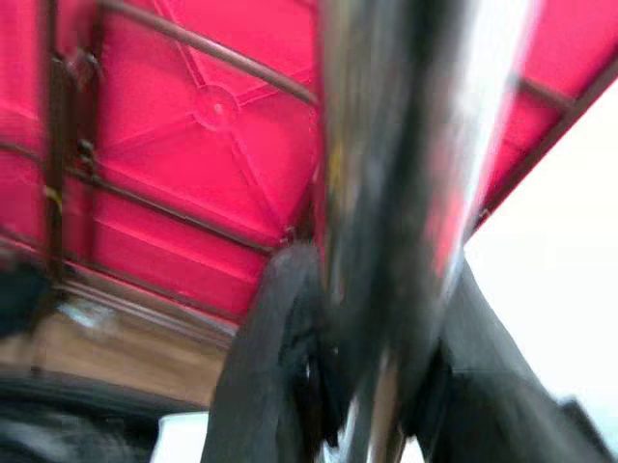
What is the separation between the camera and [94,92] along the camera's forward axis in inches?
20.86

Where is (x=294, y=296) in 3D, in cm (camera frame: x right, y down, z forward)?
(-0.3, 1.3, 7.1)

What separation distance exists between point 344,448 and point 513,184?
1.915ft

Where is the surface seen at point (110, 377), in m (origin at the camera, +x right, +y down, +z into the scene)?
(-0.431, 0.329, 0.848)

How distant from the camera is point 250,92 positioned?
519mm

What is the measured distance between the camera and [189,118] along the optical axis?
0.557 meters

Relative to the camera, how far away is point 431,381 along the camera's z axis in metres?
0.065

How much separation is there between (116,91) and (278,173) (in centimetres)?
25.4

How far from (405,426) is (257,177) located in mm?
550

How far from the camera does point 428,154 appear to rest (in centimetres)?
5.3

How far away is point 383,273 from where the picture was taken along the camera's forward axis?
0.060 metres

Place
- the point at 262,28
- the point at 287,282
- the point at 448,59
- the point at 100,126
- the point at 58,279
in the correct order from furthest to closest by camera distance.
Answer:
1. the point at 58,279
2. the point at 100,126
3. the point at 262,28
4. the point at 287,282
5. the point at 448,59

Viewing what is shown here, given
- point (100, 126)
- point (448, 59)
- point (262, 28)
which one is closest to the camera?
point (448, 59)

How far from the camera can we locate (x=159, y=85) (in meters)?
0.535

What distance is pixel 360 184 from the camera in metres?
0.057

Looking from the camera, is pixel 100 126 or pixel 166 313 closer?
pixel 100 126

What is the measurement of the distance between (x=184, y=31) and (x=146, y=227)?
35.0 centimetres

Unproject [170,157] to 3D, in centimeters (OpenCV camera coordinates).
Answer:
(-21.3, -10.5, 60.1)

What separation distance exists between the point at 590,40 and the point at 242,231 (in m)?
0.531

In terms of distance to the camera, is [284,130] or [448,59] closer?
[448,59]

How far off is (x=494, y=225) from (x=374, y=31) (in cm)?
69.2

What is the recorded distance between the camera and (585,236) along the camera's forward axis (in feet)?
2.149
